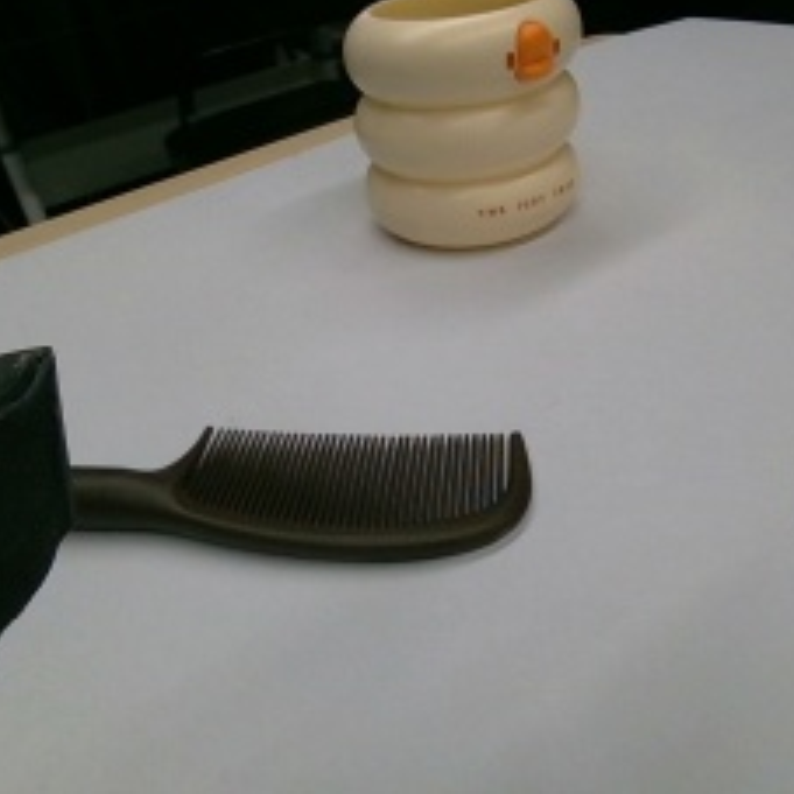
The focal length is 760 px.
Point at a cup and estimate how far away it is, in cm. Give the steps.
Location: (466, 106)
Endpoints: (355, 113), (575, 113)
Size in pixels = 575 - 355 = 220 px
Physical size: about 9.6 cm
Distance from the camera = focal length * physical size / size in pixels = 760 * 9.6 / 220 = 33.2 cm
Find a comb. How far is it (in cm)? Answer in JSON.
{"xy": [344, 487], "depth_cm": 22.7}
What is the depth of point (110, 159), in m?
1.659
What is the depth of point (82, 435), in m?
0.273
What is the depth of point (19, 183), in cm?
156.2
